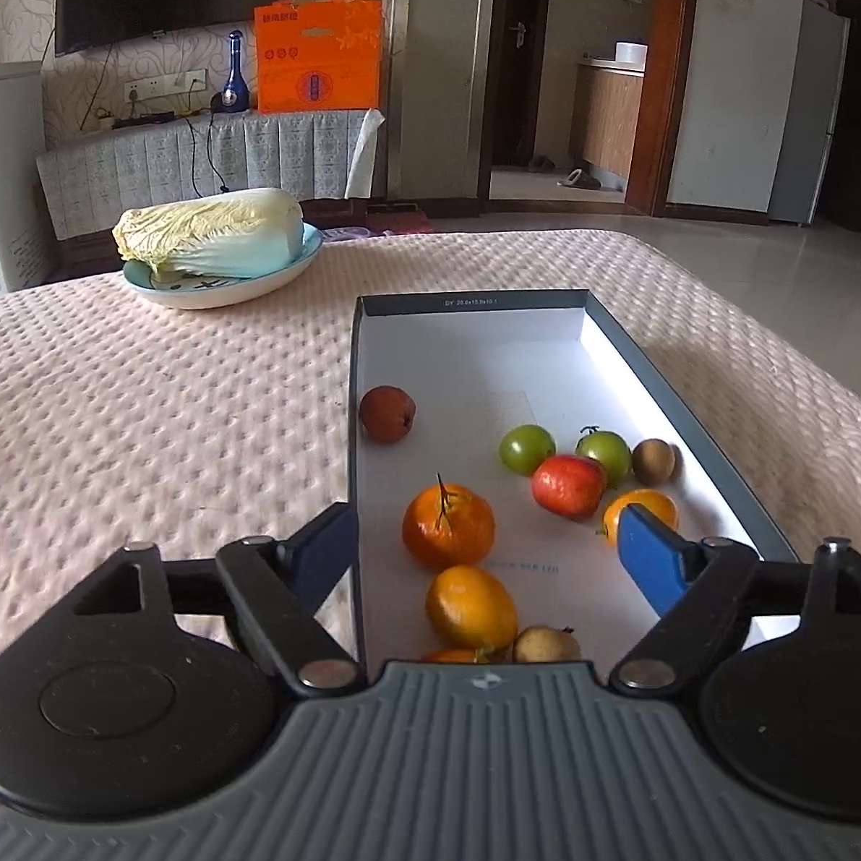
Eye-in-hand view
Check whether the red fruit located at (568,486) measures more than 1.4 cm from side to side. Yep
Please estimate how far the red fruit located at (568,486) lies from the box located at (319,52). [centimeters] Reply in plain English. The direct distance between the red fruit located at (568,486) and the box located at (319,52) works out to 165.6 cm.
